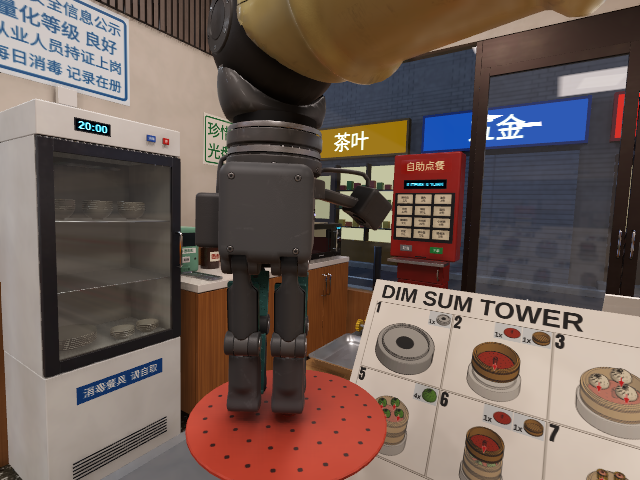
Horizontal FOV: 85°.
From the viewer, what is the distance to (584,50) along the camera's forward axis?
82.60 inches

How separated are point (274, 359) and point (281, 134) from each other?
0.470 feet

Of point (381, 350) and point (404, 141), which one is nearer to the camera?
point (381, 350)

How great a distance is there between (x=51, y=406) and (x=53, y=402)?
0.014 meters

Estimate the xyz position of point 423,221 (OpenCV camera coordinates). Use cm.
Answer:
(74.1, -13.2, 251.6)

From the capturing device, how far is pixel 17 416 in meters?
1.456

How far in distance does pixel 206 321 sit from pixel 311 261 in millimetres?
1057

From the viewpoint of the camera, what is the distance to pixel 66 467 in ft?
4.435

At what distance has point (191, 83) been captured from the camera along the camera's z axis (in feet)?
7.387

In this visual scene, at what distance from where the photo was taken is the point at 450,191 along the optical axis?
2414 millimetres

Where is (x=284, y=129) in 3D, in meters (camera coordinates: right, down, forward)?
(-0.021, -0.065, 0.208)

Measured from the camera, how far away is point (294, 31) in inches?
6.59

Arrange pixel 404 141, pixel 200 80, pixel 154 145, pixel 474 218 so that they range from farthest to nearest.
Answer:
1. pixel 404 141
2. pixel 474 218
3. pixel 200 80
4. pixel 154 145

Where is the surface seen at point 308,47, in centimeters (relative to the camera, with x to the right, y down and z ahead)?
(-0.6, -9.2, 16.9)

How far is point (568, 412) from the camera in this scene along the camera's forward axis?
0.334m

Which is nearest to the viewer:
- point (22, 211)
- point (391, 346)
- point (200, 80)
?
point (391, 346)

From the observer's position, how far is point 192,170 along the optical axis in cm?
230.3

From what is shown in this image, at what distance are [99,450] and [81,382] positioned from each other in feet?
1.049

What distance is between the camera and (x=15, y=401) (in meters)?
1.460

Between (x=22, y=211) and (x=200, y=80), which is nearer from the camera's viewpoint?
(x=22, y=211)

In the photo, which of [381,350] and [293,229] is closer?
[293,229]

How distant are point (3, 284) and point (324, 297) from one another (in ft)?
6.214

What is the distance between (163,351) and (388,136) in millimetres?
7357
